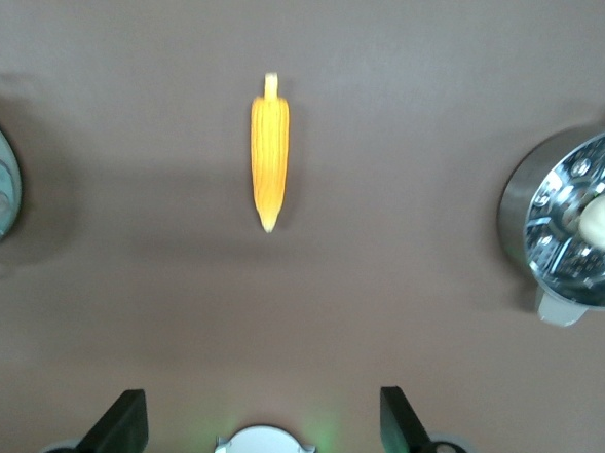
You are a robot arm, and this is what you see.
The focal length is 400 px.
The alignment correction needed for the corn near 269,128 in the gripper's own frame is 1 cm to the left and 17 cm up.
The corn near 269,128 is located 42 cm from the end effector's fingertips.
